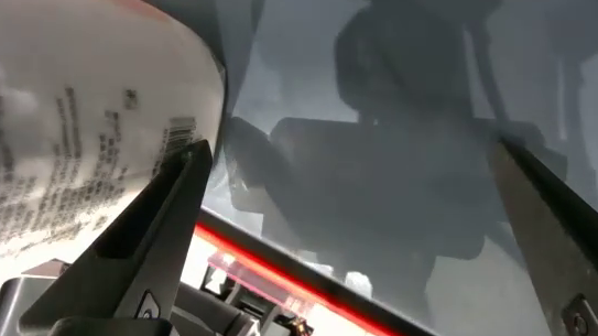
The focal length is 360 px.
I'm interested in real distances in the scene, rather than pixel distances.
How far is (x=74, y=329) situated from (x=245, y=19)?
4.53 inches

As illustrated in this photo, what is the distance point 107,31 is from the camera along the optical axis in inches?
3.84

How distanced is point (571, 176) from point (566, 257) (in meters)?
0.057

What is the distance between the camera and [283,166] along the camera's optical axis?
150mm

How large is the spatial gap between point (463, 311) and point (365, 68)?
0.342 feet

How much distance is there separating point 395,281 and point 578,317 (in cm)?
7.7

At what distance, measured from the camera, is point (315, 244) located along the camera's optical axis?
0.154 m

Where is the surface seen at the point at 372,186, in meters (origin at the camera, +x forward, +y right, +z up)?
(0.141, 0.029, -0.007)

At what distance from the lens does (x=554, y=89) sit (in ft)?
0.381

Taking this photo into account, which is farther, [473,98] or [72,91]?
[473,98]

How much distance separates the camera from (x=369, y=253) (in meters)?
0.148

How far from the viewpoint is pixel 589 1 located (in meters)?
0.108

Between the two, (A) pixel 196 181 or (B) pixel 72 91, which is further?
(A) pixel 196 181

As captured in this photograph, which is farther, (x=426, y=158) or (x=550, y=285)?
(x=426, y=158)

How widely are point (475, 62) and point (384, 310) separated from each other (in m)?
0.105

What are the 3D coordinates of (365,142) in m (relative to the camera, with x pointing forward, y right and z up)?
(0.138, 0.026, 0.010)

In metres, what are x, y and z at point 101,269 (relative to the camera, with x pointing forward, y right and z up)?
(0.077, -0.041, -0.021)

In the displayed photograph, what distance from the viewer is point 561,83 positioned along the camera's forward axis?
115 mm

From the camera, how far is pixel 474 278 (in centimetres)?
13.8

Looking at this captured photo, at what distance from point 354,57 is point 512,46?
54 mm

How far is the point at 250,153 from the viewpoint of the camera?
15.2cm
